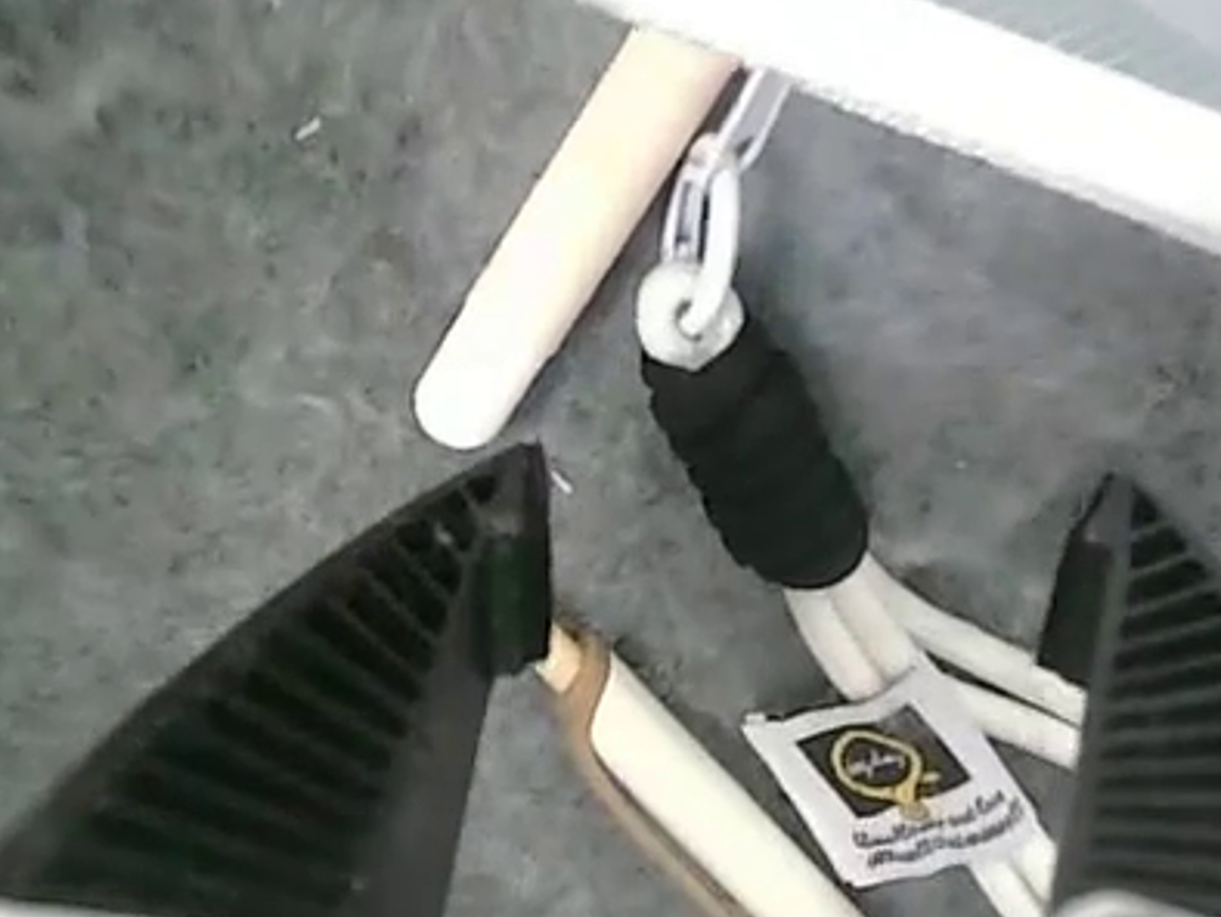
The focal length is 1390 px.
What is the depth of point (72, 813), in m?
0.084
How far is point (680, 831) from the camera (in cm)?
17.8
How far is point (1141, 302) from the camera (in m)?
0.173
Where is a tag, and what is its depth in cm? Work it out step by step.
Position in the image: (894, 779)
Edge pixels: (814, 832), (974, 725)
Size in the image = sqrt((974 - 814)^2 + (832 - 725)^2) = 192 px
True size ≈ 2.5 cm
Distance = focal length * true size / size in the image = 1390 * 2.5 / 192 = 18.1 cm
